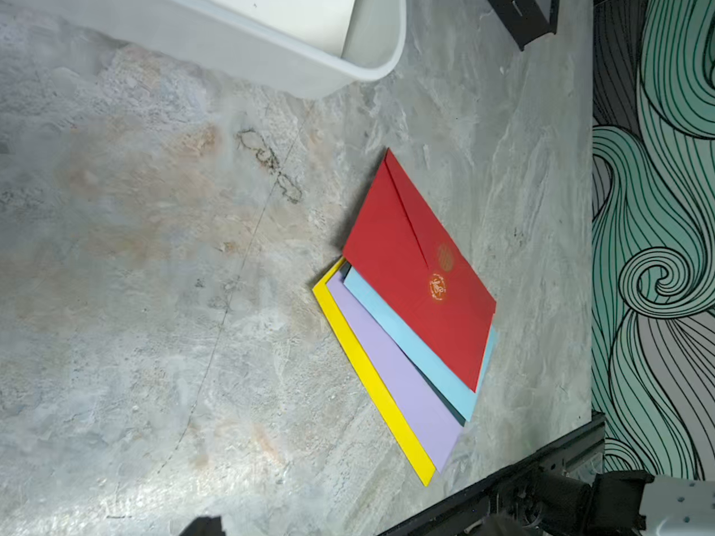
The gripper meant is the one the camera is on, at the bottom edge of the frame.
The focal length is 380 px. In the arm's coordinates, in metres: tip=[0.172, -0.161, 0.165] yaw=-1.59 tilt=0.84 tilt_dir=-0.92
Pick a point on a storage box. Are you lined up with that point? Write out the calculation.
Storage box: pixel (228, 37)
Going straight down, the gripper lands at: (168, 414)
Error right in the image ~ 0.014 m
Error up in the image ~ 0.182 m
Image right, in the arm's axes = (cos(yaw), sin(yaw)) = (cos(-1.59), sin(-1.59)) = (-0.019, -1.000)
Image up, in the arm's axes = (-sin(yaw), cos(yaw)) = (1.000, -0.019)
Move = error right * image right + error up * image up = 0.014 * (-0.019, -1.000) + 0.182 * (1.000, -0.019) = (0.182, -0.017) m
New position = tip + move = (0.172, -0.161) + (0.182, -0.017) = (0.354, -0.178) m
Length of the move = sqrt(0.182**2 + (-0.017)**2) = 0.183 m
Lined up (within 0.02 m)? 0.183 >= 0.02, so no
